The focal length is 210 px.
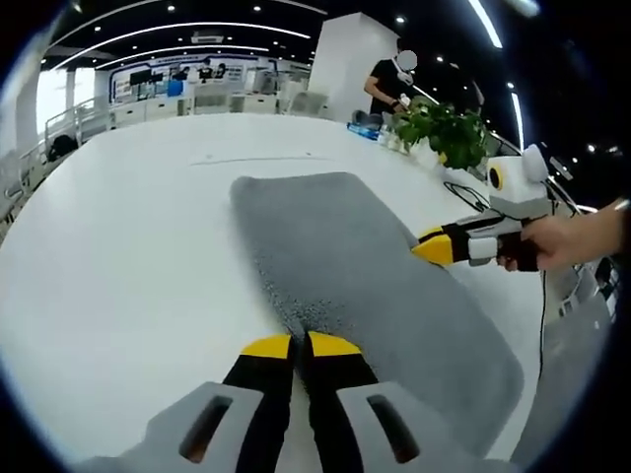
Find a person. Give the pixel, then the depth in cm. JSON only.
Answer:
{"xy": [389, 84], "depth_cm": 121.0}

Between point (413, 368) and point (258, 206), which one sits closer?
point (413, 368)

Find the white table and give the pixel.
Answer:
(128, 256)

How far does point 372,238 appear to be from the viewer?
0.204 metres

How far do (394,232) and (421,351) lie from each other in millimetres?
141

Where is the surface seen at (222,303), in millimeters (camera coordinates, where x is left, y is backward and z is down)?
(61, -134, 44)

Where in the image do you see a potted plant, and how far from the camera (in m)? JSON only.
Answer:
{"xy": [444, 128], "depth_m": 0.518}

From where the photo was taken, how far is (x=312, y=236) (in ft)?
0.608

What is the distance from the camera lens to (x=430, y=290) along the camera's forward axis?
16.3 cm

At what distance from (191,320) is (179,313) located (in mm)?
11

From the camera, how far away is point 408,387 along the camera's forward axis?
0.096 m

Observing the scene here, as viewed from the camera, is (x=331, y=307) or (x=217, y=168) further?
(x=217, y=168)

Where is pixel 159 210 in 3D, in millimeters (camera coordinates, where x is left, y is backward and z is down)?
(169, -190, -34)

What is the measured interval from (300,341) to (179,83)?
3.558 metres

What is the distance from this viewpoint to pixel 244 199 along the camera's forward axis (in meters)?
0.225

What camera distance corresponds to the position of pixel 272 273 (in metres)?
0.150

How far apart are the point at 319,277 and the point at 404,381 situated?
9.7 centimetres

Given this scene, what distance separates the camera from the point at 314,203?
241 mm

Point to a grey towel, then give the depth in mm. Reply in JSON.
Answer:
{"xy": [365, 266], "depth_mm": 171}

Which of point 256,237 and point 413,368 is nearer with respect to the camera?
point 413,368

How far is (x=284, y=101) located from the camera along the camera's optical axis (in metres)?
2.354
